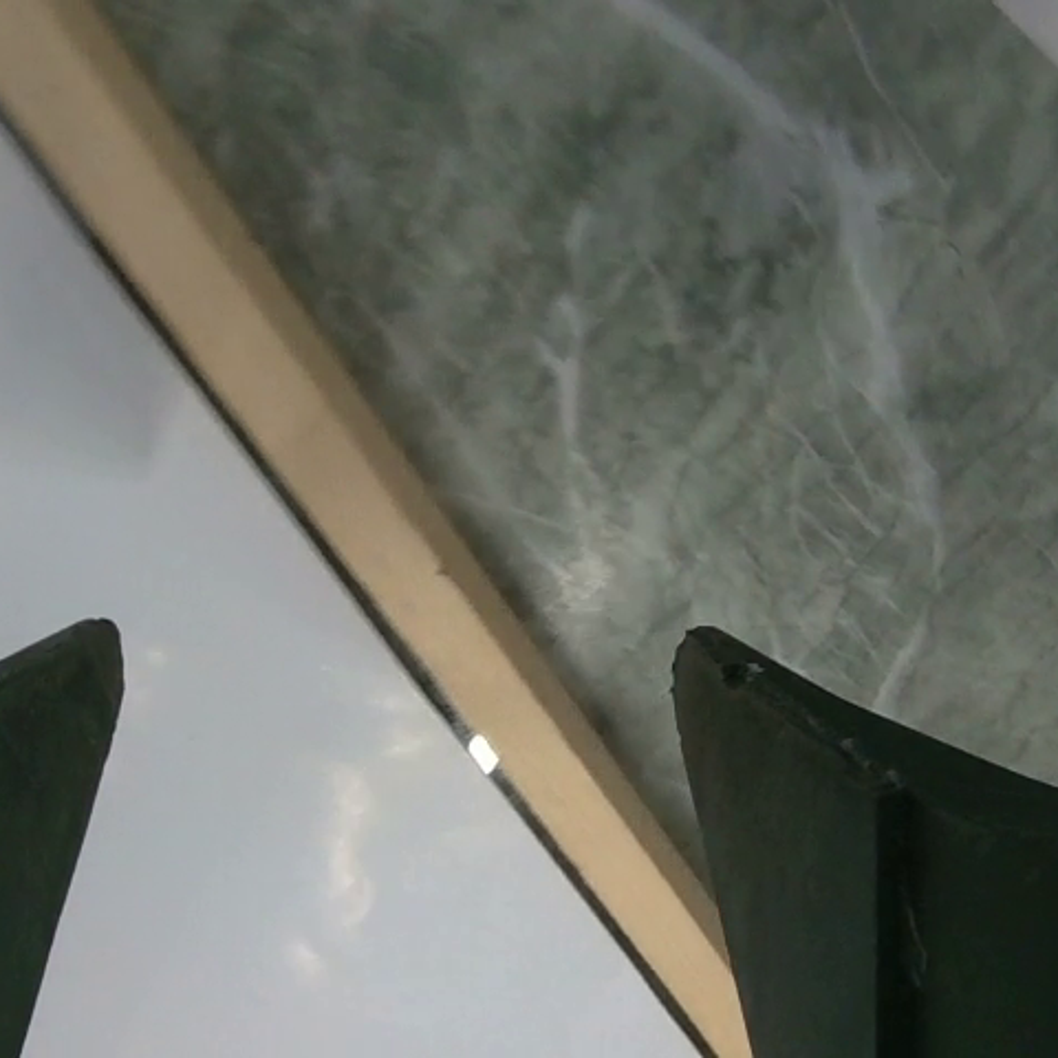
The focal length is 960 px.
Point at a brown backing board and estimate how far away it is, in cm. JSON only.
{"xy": [42, 54], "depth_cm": 14.3}
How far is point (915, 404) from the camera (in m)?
0.174
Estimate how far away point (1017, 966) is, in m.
0.062
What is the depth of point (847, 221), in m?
0.162
